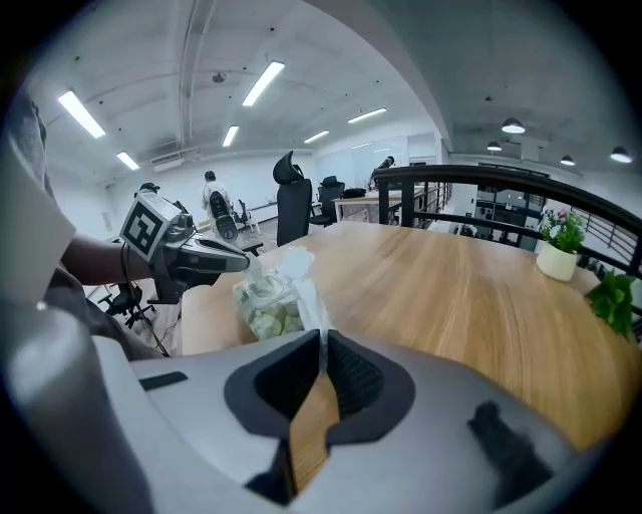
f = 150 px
Q: Estimate the camera's range to point [196, 324].
a) 27.8 inches
b) 10.0 inches
c) 16.7 inches
A: b) 10.0 inches
Q: Estimate the camera's range to point [267, 235].
a) 162.7 inches
b) 324.8 inches
A: a) 162.7 inches
Q: Estimate the camera's range to point [416, 289].
a) 10.7 inches
b) 19.0 inches
c) 6.0 inches
A: a) 10.7 inches
Q: Estimate the camera's range to point [394, 315].
a) 9.0 inches
b) 29.6 inches
c) 16.3 inches
A: a) 9.0 inches
Q: Estimate the camera's range to point [444, 137].
a) 32.8 inches
b) 60.5 inches
c) 111.6 inches
d) 17.8 inches
A: c) 111.6 inches
Q: Estimate the camera's range to point [356, 274].
a) 22.0 inches
b) 34.7 inches
c) 8.8 inches
d) 13.9 inches
A: d) 13.9 inches
Q: In this picture, how far from the camera is point [244, 173]?
a) 112.1 inches
b) 188.1 inches
A: b) 188.1 inches
Q: Distance from point [356, 274] to point [196, 324]?
a) 75.3 inches
b) 25.7 inches
c) 15.0 inches
d) 44.0 inches
A: c) 15.0 inches
